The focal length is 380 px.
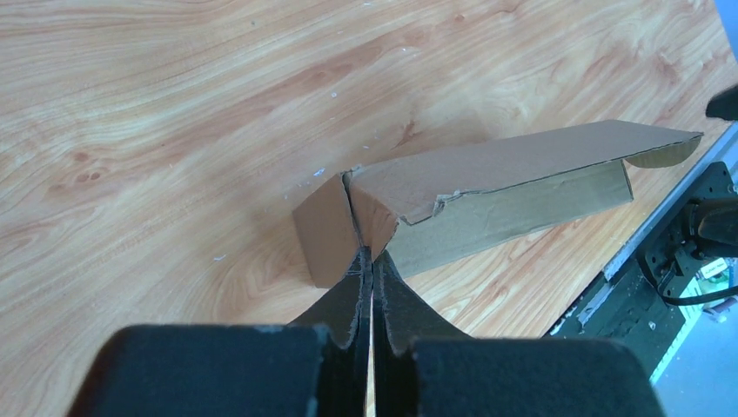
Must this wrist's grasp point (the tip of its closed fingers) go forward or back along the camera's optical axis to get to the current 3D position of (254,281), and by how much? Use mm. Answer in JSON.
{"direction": "forward", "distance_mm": 71}

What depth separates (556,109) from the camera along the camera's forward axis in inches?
13.42

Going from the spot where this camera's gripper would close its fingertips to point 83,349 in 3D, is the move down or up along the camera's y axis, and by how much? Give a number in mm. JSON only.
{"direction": "down", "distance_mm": 51}

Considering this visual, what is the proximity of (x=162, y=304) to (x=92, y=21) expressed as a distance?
0.15m

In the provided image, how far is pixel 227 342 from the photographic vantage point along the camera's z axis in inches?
1.28

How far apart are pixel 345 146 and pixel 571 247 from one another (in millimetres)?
226

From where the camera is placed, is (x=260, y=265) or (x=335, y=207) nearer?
(x=335, y=207)

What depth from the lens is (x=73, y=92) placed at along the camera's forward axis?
0.622ft

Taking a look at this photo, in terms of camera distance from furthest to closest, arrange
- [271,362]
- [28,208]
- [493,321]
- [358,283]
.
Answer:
[493,321] → [28,208] → [358,283] → [271,362]

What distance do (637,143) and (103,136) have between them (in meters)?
0.27

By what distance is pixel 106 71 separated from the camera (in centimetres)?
19.6

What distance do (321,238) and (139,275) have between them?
98 mm

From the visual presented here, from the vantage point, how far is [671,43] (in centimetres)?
43.0

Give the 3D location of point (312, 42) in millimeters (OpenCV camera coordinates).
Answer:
(-41, -112, 246)

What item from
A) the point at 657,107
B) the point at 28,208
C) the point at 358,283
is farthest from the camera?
the point at 657,107

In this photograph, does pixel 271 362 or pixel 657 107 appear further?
pixel 657 107

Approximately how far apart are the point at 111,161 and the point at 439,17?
246 mm

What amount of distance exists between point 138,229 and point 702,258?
523mm

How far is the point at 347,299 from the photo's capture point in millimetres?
92

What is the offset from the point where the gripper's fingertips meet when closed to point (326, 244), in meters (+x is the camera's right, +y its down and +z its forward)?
(-0.024, -0.001, 0.045)

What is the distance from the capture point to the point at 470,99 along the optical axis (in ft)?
0.98

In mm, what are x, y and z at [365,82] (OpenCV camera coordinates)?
(-7, -90, 261)

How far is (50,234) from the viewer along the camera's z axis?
0.18m

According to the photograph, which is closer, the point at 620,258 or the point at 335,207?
the point at 335,207

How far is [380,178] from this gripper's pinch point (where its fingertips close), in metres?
0.03

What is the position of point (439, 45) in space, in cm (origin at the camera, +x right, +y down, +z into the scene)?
(4.9, -12.9, 28.9)

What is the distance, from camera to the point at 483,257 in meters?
0.29
